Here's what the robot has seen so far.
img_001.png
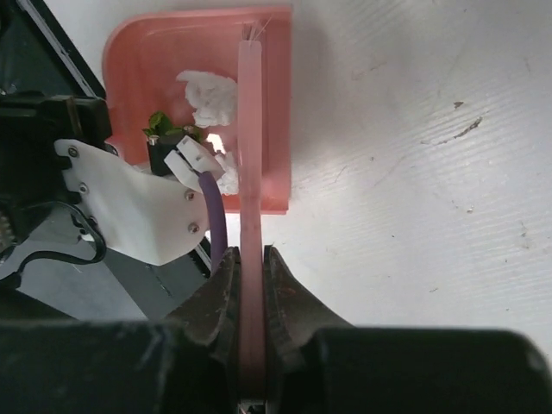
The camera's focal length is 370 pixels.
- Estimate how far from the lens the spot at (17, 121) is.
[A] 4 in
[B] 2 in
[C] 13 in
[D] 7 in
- D
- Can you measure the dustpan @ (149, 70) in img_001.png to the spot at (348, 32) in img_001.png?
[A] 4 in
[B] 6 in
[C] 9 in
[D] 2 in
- B
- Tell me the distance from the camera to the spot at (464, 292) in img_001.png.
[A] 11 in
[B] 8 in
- A
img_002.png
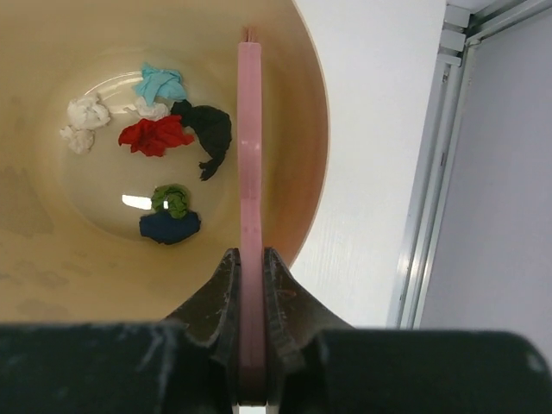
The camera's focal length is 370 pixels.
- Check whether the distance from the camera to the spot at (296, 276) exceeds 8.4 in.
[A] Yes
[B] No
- A
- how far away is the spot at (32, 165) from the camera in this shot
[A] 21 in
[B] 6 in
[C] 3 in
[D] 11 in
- D
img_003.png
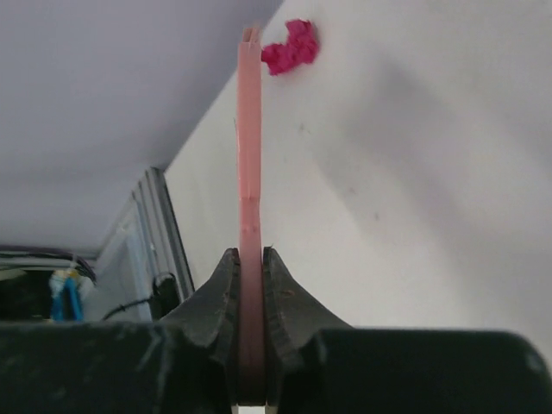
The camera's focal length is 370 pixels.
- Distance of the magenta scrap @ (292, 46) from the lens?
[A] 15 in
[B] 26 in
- A
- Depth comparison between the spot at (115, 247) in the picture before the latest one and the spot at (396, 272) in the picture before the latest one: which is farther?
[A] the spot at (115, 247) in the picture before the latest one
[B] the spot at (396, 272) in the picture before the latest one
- B
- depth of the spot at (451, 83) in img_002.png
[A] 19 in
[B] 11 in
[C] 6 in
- A
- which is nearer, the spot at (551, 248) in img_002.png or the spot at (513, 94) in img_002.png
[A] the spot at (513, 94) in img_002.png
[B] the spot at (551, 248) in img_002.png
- B
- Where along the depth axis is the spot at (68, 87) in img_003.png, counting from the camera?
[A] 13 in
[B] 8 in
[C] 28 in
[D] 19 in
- D
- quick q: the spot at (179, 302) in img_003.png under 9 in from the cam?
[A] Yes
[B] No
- B
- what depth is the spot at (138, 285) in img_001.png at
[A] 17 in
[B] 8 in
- A
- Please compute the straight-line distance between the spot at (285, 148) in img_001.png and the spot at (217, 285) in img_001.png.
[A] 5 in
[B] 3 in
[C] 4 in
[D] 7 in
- D
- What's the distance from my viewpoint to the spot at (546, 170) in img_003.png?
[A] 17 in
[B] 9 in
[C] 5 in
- B
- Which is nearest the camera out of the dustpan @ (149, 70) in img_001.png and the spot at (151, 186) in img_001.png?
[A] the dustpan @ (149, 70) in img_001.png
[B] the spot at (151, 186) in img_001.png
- B
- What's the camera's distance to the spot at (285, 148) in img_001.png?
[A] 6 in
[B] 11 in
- B
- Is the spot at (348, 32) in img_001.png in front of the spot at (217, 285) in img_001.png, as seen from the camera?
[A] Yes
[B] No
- B
